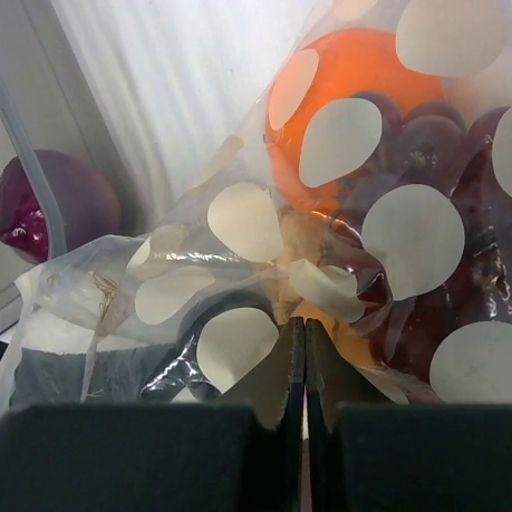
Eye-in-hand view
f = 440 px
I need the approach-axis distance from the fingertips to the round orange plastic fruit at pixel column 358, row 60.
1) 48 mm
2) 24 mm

1

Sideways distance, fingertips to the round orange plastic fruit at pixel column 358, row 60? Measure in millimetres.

Right: 16 mm.

